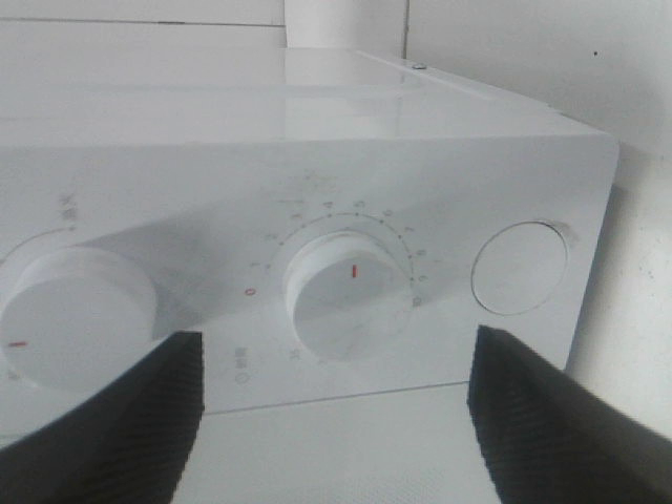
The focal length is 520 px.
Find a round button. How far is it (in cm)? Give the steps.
Location: (349, 296)
Edge pixels: (309, 242), (380, 349)
Size in pixels = sqrt((380 - 309)**2 + (349 - 242)**2) = 128 px
True size ~ 3.9 cm
Depth = focal length * true size / size in pixels = 520 * 3.9 / 128 = 15.8 cm
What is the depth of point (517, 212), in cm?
17.0
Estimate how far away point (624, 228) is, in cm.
19.5
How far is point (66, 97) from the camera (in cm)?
18.6
